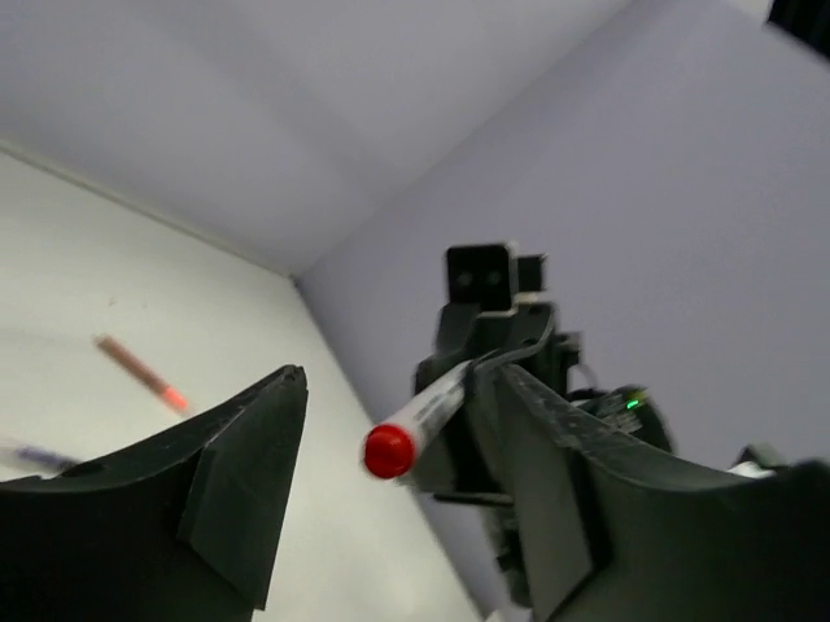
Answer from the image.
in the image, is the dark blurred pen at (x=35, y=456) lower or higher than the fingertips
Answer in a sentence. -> The dark blurred pen at (x=35, y=456) is lower in the image.
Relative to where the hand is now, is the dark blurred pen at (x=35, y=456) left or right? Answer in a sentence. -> Compared with the jaws, the dark blurred pen at (x=35, y=456) is off to the left.
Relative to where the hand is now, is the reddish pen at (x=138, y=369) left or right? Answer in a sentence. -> Compared with the jaws, the reddish pen at (x=138, y=369) is off to the left.
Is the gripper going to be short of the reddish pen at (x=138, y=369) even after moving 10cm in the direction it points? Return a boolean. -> true
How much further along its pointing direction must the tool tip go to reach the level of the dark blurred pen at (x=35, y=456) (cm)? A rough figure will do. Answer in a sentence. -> Projected onto the approach axis, the distance from the fingertips to the dark blurred pen at (x=35, y=456) comes to 7cm.
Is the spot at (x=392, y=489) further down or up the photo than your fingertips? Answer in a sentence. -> The spot at (x=392, y=489) is further down in the photo.
